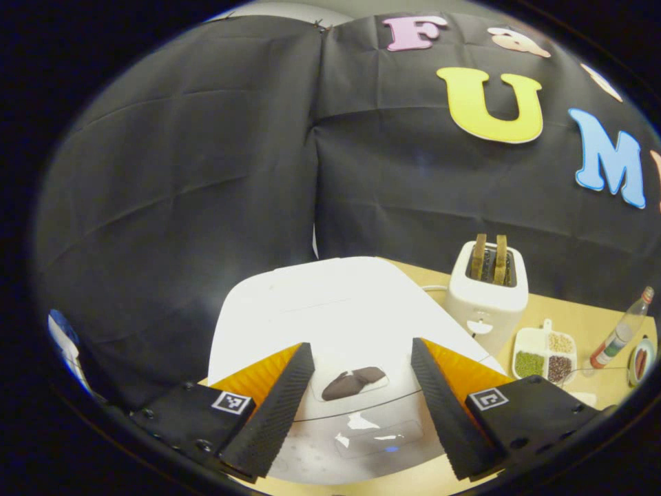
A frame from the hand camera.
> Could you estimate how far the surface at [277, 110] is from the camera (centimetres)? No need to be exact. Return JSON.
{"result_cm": 54}
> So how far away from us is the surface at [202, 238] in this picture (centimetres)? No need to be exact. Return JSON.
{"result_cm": 51}
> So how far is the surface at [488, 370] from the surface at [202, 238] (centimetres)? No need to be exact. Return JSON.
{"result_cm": 61}
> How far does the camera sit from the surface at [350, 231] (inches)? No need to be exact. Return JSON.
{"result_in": 29}
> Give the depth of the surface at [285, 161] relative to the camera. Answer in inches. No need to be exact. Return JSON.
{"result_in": 24}
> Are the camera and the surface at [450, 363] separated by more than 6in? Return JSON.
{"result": false}
